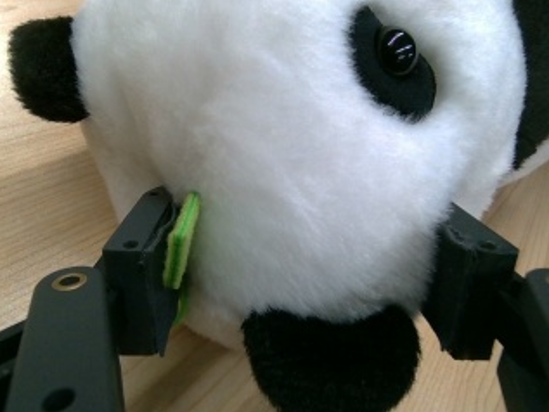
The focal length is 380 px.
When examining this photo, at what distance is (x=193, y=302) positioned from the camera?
9.6 centimetres

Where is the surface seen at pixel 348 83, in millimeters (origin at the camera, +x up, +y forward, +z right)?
(26, 80, 16)

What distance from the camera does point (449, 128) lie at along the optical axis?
0.294 ft

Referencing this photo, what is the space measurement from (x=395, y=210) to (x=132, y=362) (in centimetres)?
8.7

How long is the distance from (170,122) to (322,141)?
0.125ft

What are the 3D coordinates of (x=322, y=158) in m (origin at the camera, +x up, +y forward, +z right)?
(0.010, 0.081, 0.010)

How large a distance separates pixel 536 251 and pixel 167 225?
0.712 feet

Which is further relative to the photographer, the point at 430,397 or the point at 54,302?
the point at 430,397

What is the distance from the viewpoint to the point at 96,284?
65 millimetres

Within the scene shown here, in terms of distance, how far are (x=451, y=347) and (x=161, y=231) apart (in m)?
0.064

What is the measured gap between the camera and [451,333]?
77 mm

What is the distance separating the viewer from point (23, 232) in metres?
0.118

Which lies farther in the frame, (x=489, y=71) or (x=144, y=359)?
(x=144, y=359)

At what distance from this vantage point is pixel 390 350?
0.085m

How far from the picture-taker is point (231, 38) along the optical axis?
80 millimetres

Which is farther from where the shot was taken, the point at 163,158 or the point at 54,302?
the point at 163,158

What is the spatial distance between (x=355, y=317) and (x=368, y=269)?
0.040 feet

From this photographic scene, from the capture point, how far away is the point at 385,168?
0.083 meters

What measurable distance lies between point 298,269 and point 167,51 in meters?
0.059

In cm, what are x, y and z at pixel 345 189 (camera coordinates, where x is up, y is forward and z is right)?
(0.4, 8.2, 1.5)

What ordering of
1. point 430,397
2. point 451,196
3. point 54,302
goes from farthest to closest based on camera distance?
1. point 430,397
2. point 451,196
3. point 54,302

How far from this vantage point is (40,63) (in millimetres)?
103

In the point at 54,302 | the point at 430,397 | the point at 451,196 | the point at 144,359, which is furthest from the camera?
the point at 430,397
